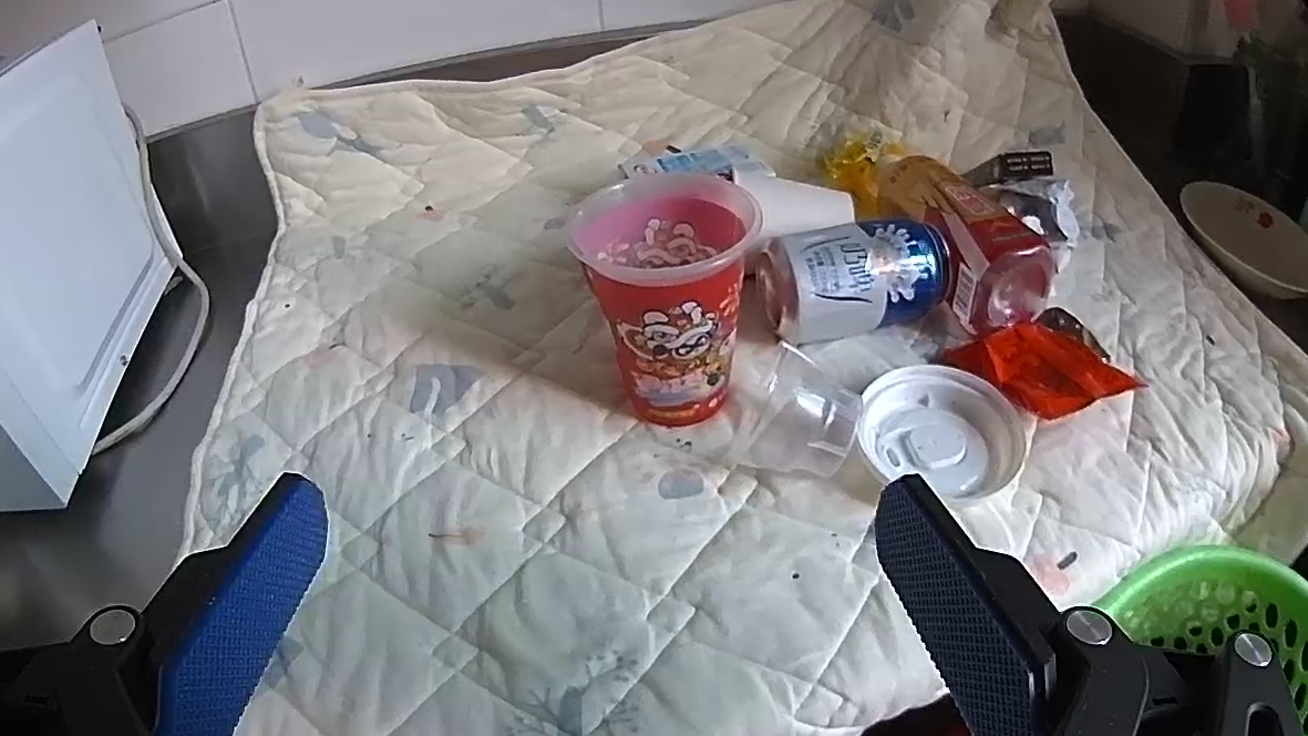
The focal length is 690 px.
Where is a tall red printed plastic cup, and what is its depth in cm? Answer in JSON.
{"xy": [670, 305], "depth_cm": 30.1}
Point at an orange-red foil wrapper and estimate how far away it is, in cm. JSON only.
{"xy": [1044, 370], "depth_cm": 32.7}
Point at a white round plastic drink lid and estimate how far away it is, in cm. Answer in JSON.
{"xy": [940, 443], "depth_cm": 32.3}
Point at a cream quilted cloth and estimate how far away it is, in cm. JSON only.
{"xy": [485, 571], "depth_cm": 29.8}
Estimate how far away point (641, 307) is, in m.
0.306
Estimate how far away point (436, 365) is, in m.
0.417
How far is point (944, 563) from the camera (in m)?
0.085
